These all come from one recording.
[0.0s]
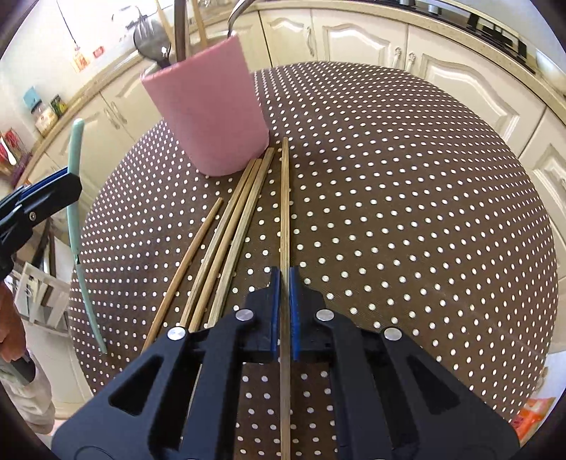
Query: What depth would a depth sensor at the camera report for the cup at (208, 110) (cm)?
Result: 13.1 cm
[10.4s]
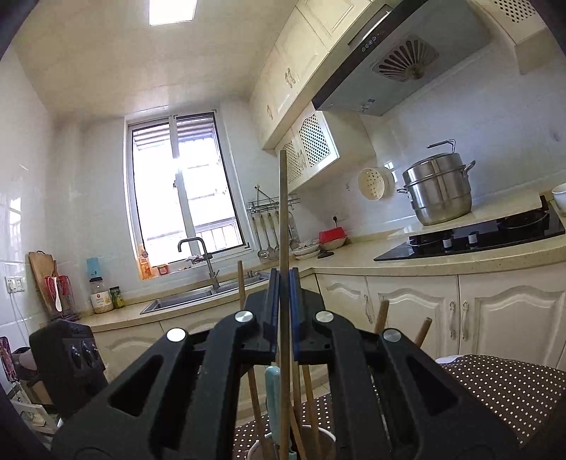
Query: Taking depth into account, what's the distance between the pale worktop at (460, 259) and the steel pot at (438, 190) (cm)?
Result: 29.3 cm
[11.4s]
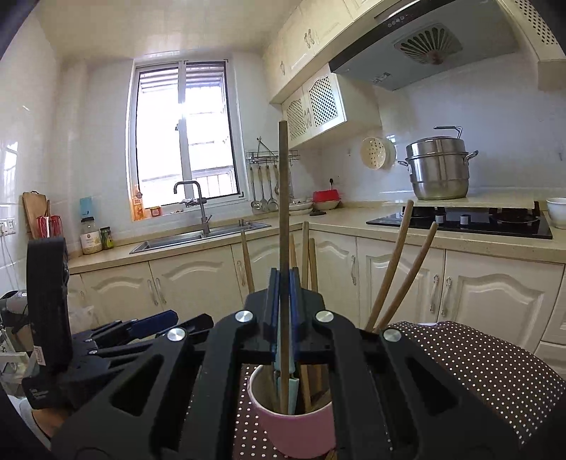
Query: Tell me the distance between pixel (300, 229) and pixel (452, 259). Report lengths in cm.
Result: 83.0 cm
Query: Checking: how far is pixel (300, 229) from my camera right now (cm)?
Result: 120.9 cm
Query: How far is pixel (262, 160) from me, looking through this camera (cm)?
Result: 167.2 cm
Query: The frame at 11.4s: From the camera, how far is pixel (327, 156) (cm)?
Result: 179.3 cm
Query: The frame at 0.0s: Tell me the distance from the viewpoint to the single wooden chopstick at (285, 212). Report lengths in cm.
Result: 15.3 cm
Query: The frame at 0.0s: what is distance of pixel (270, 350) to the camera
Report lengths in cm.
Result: 6.2 cm
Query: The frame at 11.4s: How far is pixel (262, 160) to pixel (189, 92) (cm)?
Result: 91.0 cm
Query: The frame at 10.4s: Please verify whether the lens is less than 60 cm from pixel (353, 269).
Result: no
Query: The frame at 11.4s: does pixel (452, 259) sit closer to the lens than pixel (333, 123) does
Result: yes
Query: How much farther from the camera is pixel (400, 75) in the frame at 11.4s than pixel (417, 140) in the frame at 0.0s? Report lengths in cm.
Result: 69.0 cm
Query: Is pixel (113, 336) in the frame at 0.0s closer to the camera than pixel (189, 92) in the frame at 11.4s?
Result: yes
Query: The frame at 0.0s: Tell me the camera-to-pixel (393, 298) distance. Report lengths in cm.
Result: 11.5 cm
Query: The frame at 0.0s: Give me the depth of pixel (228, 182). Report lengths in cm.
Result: 18.0 cm
